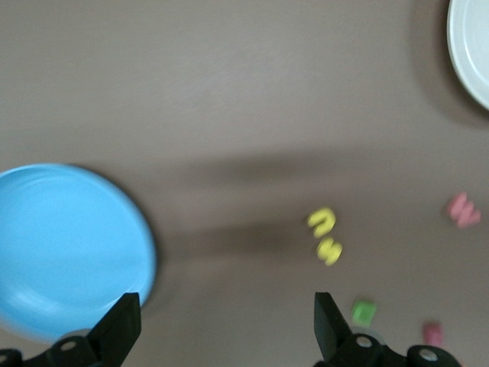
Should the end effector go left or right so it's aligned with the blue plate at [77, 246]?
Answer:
Compared with the jaws, the blue plate at [77, 246] is off to the left.
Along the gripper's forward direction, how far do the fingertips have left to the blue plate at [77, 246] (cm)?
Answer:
Counting only the direction the gripper points, the blue plate at [77, 246] is ahead of the jaw tips by 15.8 cm.
